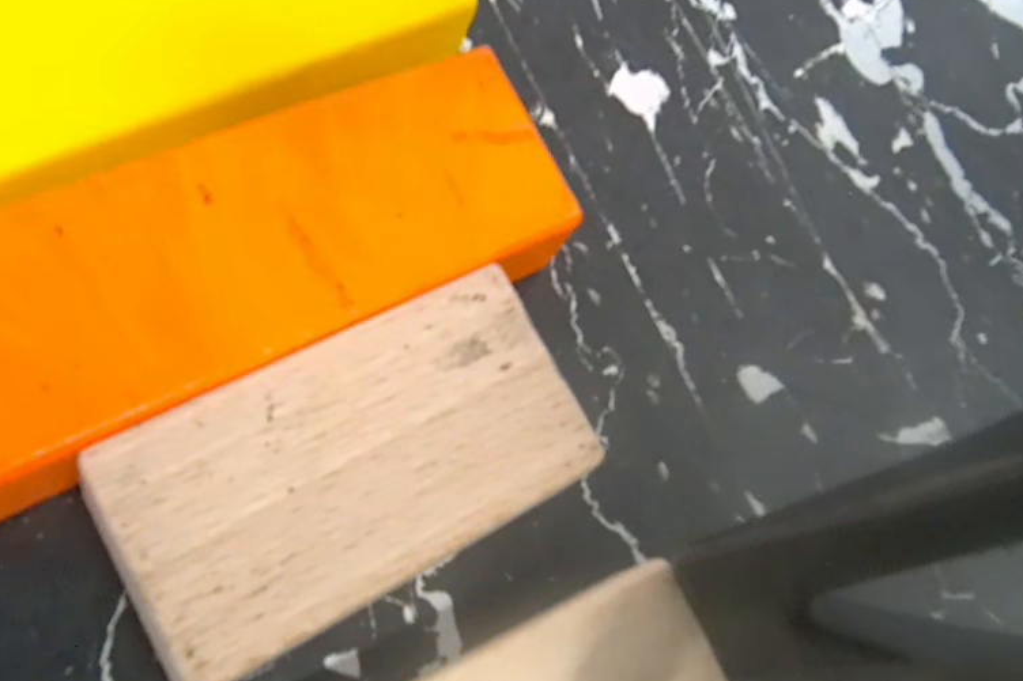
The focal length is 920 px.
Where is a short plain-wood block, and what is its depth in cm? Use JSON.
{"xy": [274, 503], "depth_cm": 10.2}
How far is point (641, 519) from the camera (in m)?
0.134
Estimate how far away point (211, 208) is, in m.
0.111
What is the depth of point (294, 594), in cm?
10.0
